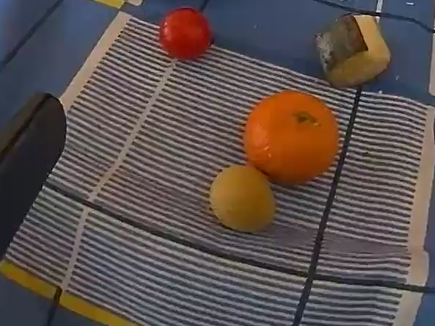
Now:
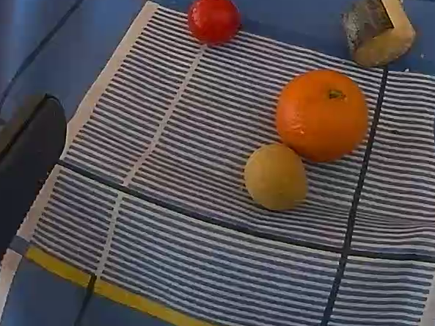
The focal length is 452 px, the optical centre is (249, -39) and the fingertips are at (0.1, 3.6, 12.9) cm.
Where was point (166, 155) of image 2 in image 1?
[133, 171]
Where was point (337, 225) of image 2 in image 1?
[304, 248]
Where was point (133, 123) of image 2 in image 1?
[100, 137]
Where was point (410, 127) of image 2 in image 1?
[382, 150]
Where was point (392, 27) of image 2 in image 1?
[366, 49]
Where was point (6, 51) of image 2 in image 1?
out of view
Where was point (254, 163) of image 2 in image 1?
[221, 183]
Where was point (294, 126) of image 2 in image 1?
[262, 149]
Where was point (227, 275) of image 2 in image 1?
[191, 295]
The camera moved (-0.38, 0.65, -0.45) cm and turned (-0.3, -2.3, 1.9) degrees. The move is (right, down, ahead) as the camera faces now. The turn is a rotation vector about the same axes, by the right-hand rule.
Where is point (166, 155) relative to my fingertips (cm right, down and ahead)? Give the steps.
In image 1: (133, 171)
Lens distortion: too large to triangulate
Depth: about 18.6 cm
Right of the camera: about -3.7 cm
Down from the camera: about 8.6 cm
Offset = (right, down, depth) - fingertips = (-3.7, 8.6, 18.6) - (0.1, 3.6, 12.9) = (-3.8, 5.0, 5.7) cm
Between the fingers? no
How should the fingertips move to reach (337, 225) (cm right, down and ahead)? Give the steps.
In image 1: (304, 248)
Lens distortion: too large to triangulate
Depth: about 15.5 cm
Right of the camera: about 3.5 cm
Down from the camera: about 10.5 cm
Offset = (right, down, depth) - fingertips = (3.5, 10.5, 15.5) - (0.1, 3.6, 12.9) = (3.4, 6.9, 2.6) cm
Between the fingers? no
